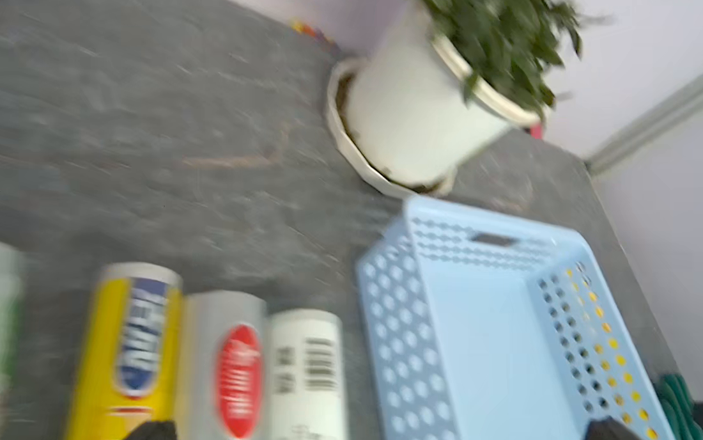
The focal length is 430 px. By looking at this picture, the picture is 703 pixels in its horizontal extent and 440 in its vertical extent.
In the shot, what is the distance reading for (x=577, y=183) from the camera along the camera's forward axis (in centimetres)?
73.5

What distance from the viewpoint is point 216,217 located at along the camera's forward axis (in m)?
0.31

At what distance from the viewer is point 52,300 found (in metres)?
0.24

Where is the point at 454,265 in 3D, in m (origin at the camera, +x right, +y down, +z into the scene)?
(0.101, 0.040, 0.415)

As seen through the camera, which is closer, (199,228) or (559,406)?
(199,228)

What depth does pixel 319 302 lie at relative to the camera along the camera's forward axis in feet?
1.08

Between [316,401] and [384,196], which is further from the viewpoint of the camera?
[384,196]

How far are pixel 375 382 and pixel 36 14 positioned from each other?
347 mm

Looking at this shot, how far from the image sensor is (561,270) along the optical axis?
1.491ft

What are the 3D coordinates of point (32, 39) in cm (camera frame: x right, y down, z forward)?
(-21.7, -11.6, 29.7)

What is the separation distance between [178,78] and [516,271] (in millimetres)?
373

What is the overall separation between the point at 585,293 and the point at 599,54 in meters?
0.39

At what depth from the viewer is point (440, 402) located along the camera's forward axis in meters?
0.27

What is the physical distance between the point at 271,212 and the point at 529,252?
256mm

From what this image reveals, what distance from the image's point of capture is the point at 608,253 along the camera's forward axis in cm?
67.7

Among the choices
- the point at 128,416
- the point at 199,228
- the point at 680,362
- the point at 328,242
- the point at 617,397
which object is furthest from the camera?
the point at 680,362

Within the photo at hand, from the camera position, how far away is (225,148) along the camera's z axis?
1.126 ft

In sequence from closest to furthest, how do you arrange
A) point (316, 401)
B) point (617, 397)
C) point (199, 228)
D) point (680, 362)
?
point (316, 401) → point (199, 228) → point (617, 397) → point (680, 362)

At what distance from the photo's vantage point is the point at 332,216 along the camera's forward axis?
0.37m

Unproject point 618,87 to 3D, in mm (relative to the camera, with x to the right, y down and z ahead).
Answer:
(451, -209, 697)

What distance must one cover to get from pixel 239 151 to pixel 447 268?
8.59 inches

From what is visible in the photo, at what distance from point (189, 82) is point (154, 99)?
0.119ft

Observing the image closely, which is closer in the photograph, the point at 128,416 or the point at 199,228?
the point at 128,416
